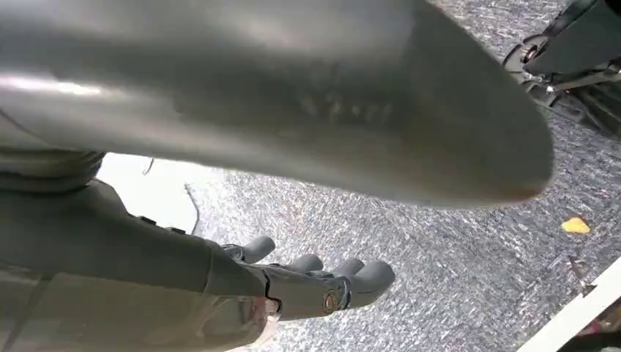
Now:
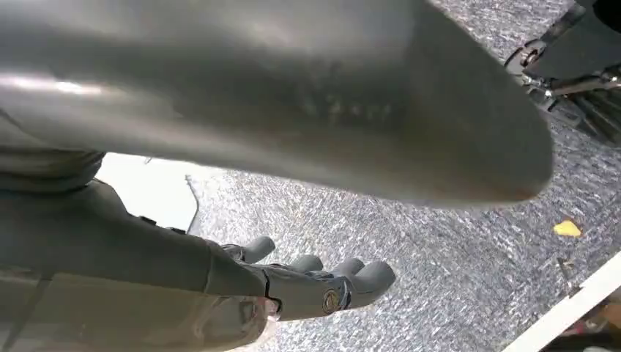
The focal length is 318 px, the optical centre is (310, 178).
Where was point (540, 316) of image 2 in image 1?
[552, 316]
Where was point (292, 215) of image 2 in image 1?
[294, 221]
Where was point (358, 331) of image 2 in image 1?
[365, 337]
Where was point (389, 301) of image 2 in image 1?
[395, 305]
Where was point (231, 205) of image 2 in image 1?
[232, 213]
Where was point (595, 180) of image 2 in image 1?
[602, 175]
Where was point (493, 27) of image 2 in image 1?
[490, 25]
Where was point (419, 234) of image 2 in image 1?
[424, 236]
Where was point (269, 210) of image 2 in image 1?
[271, 217]
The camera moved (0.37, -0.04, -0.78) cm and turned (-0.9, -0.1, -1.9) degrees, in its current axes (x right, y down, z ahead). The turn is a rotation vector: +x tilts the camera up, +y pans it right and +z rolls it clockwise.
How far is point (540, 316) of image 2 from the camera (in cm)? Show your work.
Same point in image 1: (552, 316)
Lens distortion: small
Corrected for the turn = (552, 316) rotated by (0.9, 0.1, 1.9) degrees = (547, 318)
Shift in x = 547 - 540 = 7 px, too small to triangulate
Depth ≈ 47.1 cm
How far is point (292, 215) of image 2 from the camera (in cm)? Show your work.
Same point in image 1: (294, 221)
Lens distortion: small
Corrected for the turn = (294, 221) rotated by (0.9, 0.1, 1.9) degrees = (293, 215)
Shift in x = 293 - 292 = 1 px, too small to triangulate
Depth ≈ 89.6 cm
